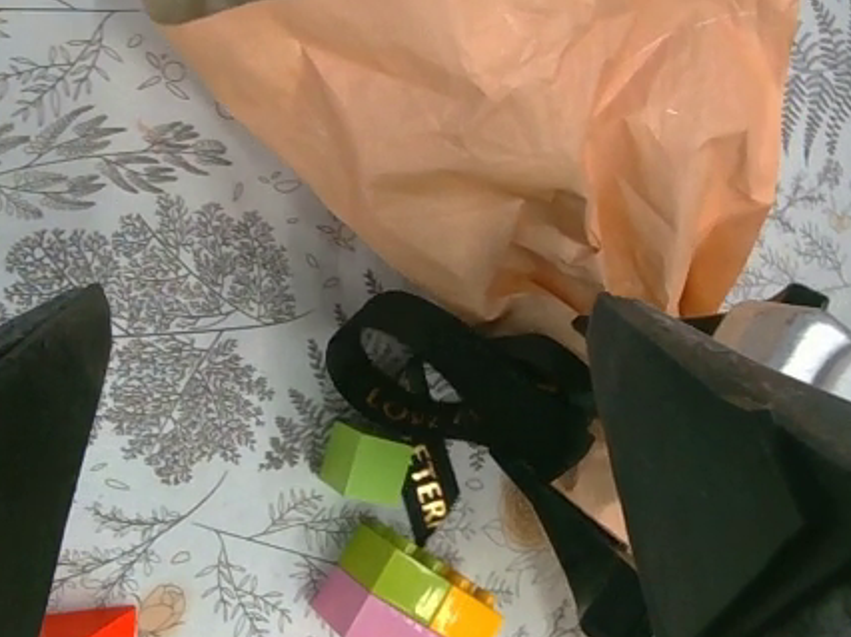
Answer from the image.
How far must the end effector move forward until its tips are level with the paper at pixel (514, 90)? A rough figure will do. 12 centimetres
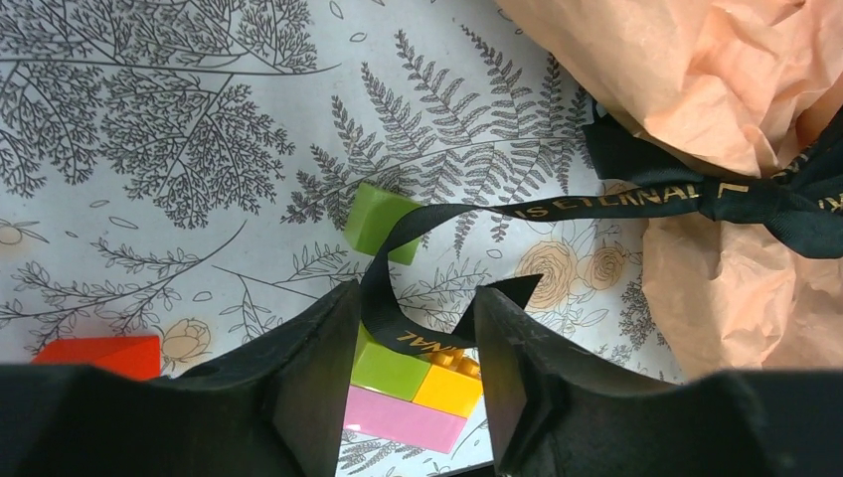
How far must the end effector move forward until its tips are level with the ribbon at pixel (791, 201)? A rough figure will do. 3 centimetres
